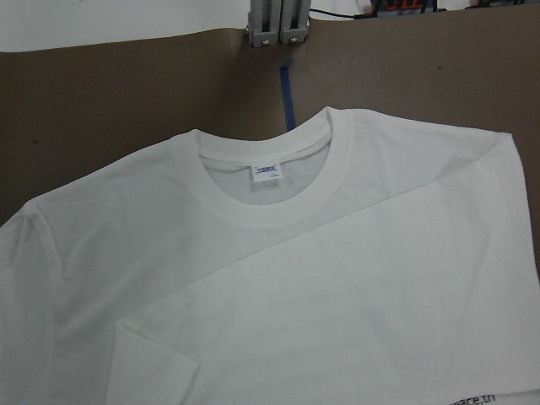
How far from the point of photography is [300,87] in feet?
1.467

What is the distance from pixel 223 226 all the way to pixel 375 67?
0.258 meters

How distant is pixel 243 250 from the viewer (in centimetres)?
39.0

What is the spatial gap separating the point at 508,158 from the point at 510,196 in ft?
0.143

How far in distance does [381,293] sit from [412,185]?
12.0 centimetres

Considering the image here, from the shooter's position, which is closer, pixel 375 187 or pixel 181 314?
pixel 181 314

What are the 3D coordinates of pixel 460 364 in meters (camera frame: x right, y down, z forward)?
(0.176, 0.152, 0.362)

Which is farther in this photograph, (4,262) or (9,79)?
(9,79)

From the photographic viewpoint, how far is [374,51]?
1.526 ft

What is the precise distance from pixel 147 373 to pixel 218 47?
1.167ft

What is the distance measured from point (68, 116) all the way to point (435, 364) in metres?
0.452

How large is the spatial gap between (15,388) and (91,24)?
498 mm

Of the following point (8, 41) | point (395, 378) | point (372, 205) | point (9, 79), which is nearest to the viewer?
point (395, 378)

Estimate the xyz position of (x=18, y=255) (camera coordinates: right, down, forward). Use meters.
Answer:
(-0.246, 0.053, 0.380)

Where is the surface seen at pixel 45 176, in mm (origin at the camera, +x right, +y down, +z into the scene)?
(-235, -26, 406)

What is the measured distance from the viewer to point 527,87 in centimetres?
45.8

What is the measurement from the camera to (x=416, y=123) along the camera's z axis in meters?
0.439

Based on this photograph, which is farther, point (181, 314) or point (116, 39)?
point (116, 39)

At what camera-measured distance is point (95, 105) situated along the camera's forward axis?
43.2cm

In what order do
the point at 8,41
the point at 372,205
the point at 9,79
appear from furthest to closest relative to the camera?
the point at 8,41
the point at 9,79
the point at 372,205

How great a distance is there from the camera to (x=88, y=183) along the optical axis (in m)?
0.405

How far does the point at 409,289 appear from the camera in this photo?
0.383 meters

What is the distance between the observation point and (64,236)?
387 millimetres
